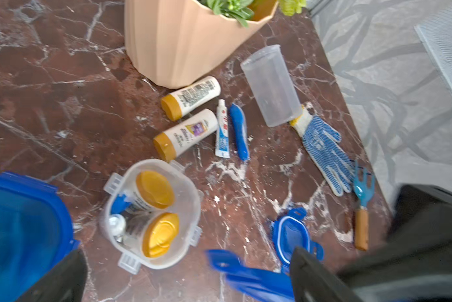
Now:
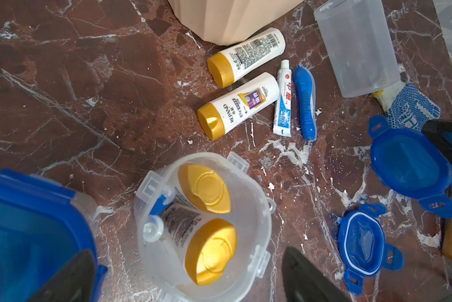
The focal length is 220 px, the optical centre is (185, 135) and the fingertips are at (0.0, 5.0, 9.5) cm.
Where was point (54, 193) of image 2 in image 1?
[44, 185]
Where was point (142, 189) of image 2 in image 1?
[108, 185]
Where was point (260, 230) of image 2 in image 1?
[194, 214]
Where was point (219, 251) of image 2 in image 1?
[166, 232]
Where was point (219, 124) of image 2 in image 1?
[171, 148]
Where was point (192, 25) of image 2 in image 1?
[147, 73]
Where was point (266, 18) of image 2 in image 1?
[203, 68]
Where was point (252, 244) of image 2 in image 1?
[189, 224]
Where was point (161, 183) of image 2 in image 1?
[122, 181]
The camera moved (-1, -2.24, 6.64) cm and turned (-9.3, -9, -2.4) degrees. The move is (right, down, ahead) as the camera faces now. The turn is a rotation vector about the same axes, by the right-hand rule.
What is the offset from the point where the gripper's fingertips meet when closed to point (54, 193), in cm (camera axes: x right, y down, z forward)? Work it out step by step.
Same point in image 1: (44, 185)
Lens distortion: small
Without the rotation = (44, 185) rotated by (9.3, 9, 2.4) degrees = (90, 141)
Disparity in y = 141 - 193 = -52 px
Pixels from centre = 141 - 135 = 6 px
Depth = (focal length * move down - pixels from centre * move ahead) / disparity = (220 * (-2.24) - 6 * 6.64) / (-52) = (-492.8 - 39.84) / (-52) = -532.64 / (-52) = 10.2 cm
Right of the camera ~ -6.1 cm
Down from the camera ~ 2.5 cm
From the fingertips = (right, down, depth) - fingertips = (-6.1, 2.5, 10.2) - (0.0, 5.0, 9.5) = (-6.1, -2.5, 0.7) cm
Between the fingers? no
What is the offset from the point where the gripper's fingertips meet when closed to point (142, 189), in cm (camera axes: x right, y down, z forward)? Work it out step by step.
Same point in image 1: (108, 185)
Lens distortion: small
Without the rotation = (108, 185) rotated by (9.3, 9, 2.4) degrees = (145, 145)
Disparity in y = 145 - 189 = -44 px
Pixels from centre = 145 - 135 = 10 px
Depth = (focal length * move down - pixels from centre * move ahead) / disparity = (220 * (-2.24) - 10 * 6.64) / (-44) = (-492.8 - 66.4) / (-44) = -559.2 / (-44) = 12.7 cm
Right of the camera ~ -2.5 cm
Down from the camera ~ 2.9 cm
From the fingertips = (right, down, depth) - fingertips = (-2.5, 2.9, 12.7) - (0.0, 5.0, 9.5) = (-2.5, -2.1, 3.2) cm
Between the fingers? no
